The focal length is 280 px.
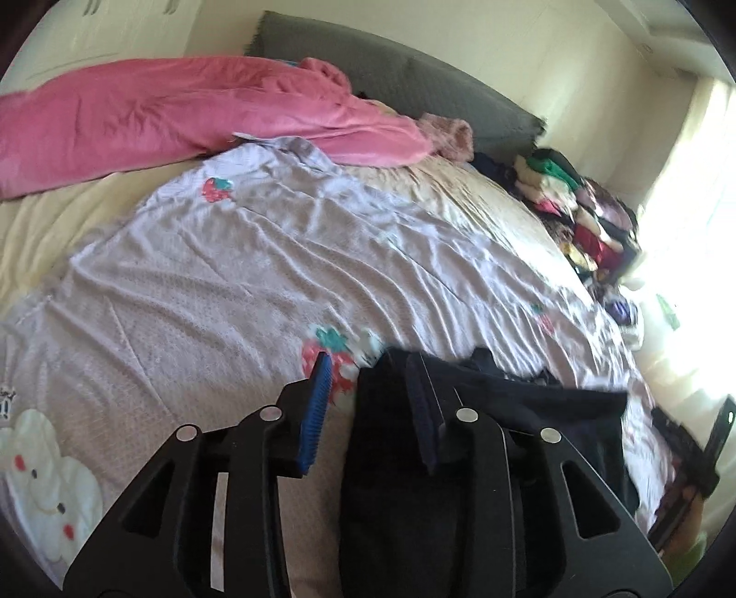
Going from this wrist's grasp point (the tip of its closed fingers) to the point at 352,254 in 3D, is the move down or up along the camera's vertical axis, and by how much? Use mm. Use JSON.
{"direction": "up", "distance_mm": 82}

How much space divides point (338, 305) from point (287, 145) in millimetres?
420

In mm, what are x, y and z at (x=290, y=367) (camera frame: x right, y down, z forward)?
(-60, 58, 209)

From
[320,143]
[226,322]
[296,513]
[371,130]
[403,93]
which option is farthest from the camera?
[403,93]

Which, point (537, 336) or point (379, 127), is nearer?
point (537, 336)

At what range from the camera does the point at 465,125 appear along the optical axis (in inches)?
54.99

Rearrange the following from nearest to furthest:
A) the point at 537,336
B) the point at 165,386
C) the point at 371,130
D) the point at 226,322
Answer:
1. the point at 165,386
2. the point at 226,322
3. the point at 537,336
4. the point at 371,130

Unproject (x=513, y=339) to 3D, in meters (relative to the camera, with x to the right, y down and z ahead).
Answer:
(0.206, 0.066, 0.361)

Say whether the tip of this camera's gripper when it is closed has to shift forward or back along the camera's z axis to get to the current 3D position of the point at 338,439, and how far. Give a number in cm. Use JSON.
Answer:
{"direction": "forward", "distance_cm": 5.2}

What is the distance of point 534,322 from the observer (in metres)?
0.411

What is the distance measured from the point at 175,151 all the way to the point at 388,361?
1.739ft

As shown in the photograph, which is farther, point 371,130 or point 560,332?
point 371,130

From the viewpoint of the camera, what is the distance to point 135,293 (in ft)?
0.611

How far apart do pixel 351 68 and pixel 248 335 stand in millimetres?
1892

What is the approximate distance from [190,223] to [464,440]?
343 mm

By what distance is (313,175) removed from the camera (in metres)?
0.477

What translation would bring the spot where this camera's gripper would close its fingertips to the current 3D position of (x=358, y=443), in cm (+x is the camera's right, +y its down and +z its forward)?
(-0.6, 6.7, 4.4)

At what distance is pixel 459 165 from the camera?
1411 millimetres

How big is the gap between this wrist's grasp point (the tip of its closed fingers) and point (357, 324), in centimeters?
13.3

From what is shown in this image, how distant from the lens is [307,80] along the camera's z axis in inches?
26.12

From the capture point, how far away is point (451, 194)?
2.800ft

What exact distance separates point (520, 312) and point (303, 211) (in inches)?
14.49

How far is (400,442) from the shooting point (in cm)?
17.4

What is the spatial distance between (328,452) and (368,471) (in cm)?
3.1

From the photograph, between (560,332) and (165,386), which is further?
(560,332)

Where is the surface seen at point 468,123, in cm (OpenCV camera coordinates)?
(65.9, -112.2, 154.3)

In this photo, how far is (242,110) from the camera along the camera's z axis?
1.518ft
